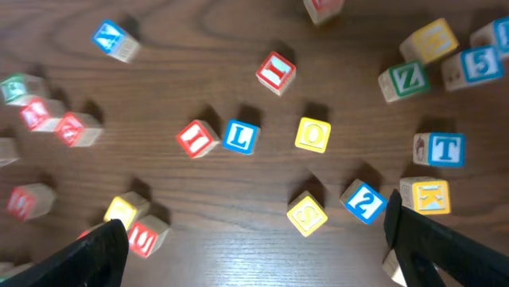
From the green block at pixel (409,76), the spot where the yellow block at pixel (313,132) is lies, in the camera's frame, 3.4 inches left, 2.0 inches down and 0.5 inches forward.
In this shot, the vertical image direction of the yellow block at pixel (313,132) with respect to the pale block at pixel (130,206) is up.
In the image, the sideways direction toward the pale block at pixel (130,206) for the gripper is left.
